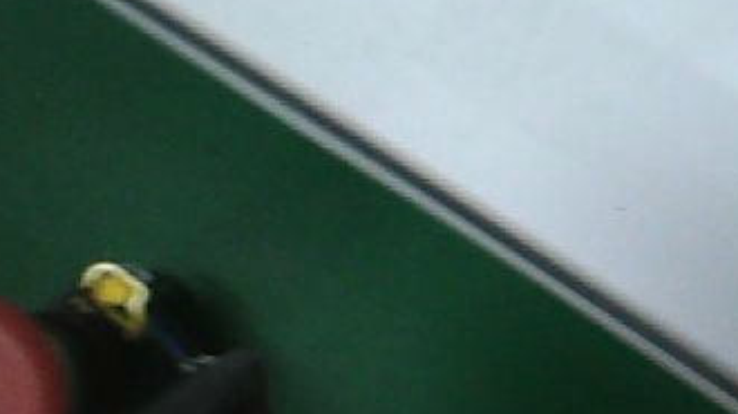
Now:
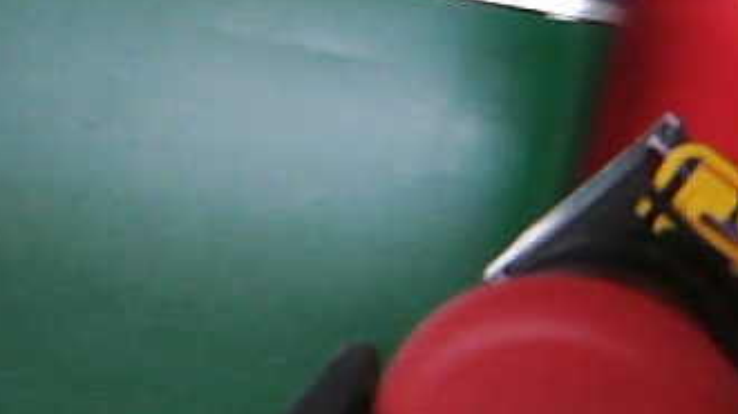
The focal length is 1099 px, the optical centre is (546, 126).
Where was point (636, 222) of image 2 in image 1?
moved
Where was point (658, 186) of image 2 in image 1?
moved
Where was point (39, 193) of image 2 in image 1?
out of view
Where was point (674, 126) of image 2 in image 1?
moved
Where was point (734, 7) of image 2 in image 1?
out of view
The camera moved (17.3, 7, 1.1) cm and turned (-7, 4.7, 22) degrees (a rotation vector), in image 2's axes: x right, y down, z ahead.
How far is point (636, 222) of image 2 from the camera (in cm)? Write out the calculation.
Same point in image 1: it moved, so can't triangulate
Estimated depth ≈ 12.4 cm
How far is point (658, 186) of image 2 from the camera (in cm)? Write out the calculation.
Same point in image 1: it moved, so can't triangulate
Estimated depth ≈ 12.4 cm
